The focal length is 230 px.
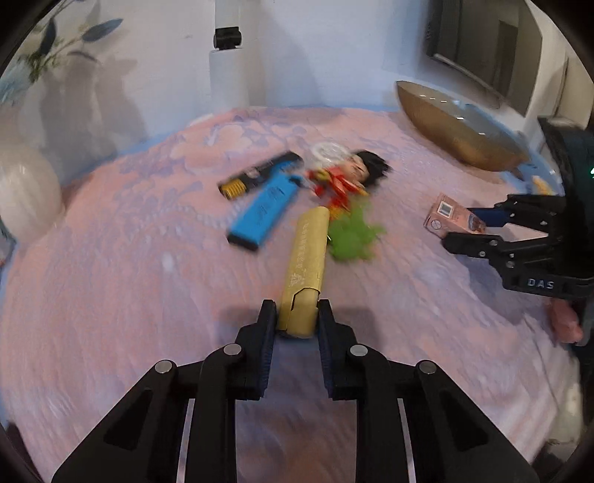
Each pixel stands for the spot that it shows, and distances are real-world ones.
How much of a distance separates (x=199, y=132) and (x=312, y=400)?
0.897ft

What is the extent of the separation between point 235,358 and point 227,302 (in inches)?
2.44

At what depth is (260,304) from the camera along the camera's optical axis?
13.0 cm

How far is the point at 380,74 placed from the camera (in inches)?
13.91

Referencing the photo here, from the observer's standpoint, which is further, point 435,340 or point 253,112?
point 253,112

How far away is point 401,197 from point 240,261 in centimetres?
16.0

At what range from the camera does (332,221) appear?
15.5cm

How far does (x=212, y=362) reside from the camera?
67 mm

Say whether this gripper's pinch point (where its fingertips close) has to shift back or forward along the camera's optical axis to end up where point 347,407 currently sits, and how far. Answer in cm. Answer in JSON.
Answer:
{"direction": "back", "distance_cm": 3.5}

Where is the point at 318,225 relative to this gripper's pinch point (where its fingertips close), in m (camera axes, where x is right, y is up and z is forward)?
(0.016, 0.050, 0.015)

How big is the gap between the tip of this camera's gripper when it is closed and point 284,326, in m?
0.021

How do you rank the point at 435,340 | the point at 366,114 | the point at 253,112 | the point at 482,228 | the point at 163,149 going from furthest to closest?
the point at 366,114, the point at 253,112, the point at 163,149, the point at 482,228, the point at 435,340

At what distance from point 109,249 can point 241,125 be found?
19.2 centimetres

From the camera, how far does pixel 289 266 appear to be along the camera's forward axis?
13.5cm

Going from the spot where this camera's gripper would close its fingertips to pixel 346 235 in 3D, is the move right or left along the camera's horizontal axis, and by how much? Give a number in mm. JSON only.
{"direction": "right", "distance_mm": 35}

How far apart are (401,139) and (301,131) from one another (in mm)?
157

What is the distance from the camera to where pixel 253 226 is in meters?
0.151

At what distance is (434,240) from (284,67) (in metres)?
0.346

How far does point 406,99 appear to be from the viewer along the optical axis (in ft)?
0.838

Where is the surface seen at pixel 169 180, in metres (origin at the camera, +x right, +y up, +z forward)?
(-0.123, 0.068, 0.194)

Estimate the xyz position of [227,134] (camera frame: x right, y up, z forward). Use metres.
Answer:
(-0.073, 0.124, 0.220)

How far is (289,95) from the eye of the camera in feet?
1.109

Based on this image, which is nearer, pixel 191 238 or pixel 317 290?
pixel 317 290

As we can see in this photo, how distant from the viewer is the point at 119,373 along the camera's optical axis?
9.2 cm

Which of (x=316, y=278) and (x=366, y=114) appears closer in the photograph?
(x=316, y=278)

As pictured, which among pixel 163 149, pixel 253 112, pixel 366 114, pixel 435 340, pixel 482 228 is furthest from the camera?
pixel 366 114

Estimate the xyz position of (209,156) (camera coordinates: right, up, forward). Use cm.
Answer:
(-8.4, 9.2, 20.3)
